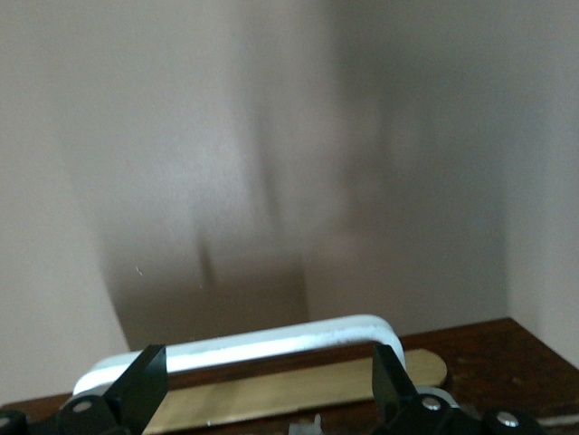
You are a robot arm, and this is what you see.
Q: Pixel [348, 358] — depth? Answer in m. Roughly is fine. Just the number.
A: 0.20
Q: Where in the image do you see any bar, and how far from the camera (in m)? If something is missing from the image, reply "NOT_FOUND".
A: [271, 343], 0.17 meters
